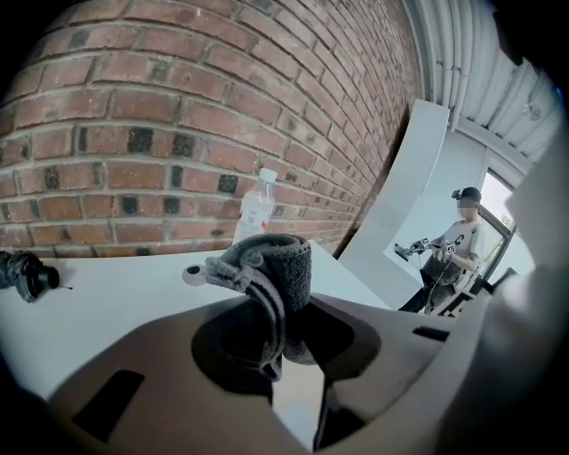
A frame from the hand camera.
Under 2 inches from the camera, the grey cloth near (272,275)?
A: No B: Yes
A
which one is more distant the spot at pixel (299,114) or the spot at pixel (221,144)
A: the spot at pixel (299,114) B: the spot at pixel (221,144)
A
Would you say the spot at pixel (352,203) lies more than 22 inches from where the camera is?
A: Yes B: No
A
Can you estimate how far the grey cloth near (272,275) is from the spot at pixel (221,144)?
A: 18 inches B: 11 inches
B
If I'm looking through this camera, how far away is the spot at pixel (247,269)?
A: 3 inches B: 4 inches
A
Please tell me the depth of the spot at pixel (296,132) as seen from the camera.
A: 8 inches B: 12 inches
B
